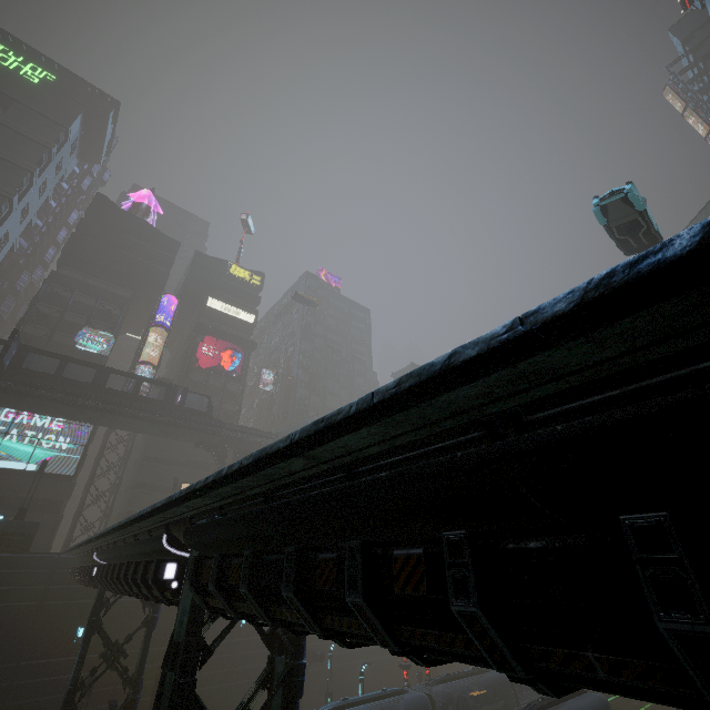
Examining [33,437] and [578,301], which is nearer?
[578,301]

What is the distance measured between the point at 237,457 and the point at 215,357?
15846mm

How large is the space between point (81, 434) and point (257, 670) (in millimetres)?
28935

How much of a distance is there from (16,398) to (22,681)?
19774 millimetres

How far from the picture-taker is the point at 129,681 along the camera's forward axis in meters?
16.3

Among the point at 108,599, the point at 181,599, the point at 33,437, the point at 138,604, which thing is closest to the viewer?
the point at 181,599

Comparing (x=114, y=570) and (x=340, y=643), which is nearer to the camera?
(x=340, y=643)

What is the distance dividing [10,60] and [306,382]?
67697 millimetres

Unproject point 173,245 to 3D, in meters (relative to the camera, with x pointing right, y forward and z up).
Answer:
(-28.02, 54.84, 16.88)

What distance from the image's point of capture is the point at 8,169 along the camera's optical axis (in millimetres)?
49188

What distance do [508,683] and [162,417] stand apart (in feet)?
116

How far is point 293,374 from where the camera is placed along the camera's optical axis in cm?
5947

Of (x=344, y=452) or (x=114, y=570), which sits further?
(x=114, y=570)

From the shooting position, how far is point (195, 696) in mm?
7133

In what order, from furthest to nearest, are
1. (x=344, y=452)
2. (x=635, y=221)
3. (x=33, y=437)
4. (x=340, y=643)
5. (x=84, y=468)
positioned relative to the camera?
(x=84, y=468) → (x=33, y=437) → (x=635, y=221) → (x=340, y=643) → (x=344, y=452)

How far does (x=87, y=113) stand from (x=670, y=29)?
9730 centimetres

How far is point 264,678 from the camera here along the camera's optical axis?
29.0ft

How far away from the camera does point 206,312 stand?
2160 inches

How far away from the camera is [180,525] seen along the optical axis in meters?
10.8

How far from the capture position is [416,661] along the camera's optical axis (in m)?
3.69

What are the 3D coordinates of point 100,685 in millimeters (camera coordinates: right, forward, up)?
(-17537, 24453, -22734)

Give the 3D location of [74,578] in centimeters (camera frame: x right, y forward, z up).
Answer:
(-1840, 2331, -1468)

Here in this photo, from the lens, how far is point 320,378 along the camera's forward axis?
63312 millimetres
